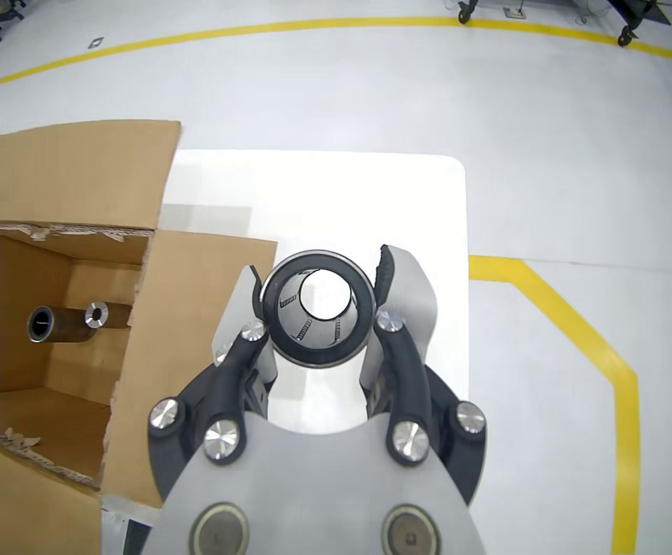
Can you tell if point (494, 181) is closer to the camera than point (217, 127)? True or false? true
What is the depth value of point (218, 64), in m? around 1.45 m
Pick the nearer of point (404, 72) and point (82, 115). point (404, 72)
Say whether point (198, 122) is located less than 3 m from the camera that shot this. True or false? true
